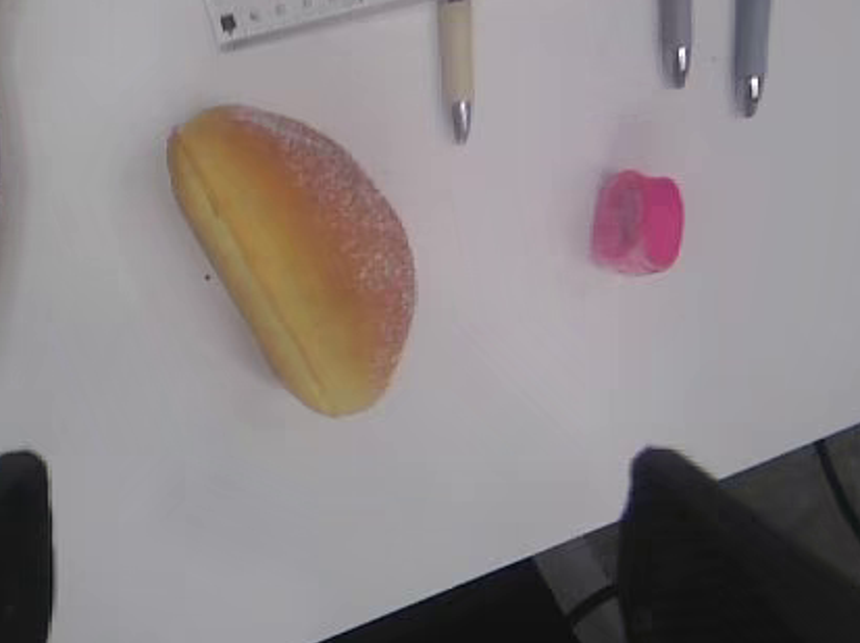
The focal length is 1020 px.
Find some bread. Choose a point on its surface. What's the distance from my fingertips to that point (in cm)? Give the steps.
Where the fingertips would meet: at (340, 524), depth ≈ 12.0 cm
Bread: at (302, 238), depth ≈ 32.2 cm
Forward = object depth - fingertip depth = 32.2 - 12.0 = 20.2 cm
Right of the fingertips ≈ -0.8 cm
Down from the fingertips ≈ -3.7 cm
Distance = √(forward² + right² + down²) = √(20.2² + (-0.8)² + (-3.7)²) = 20.6 cm
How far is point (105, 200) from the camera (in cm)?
36.5
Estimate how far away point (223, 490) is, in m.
0.382
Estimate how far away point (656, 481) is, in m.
0.108
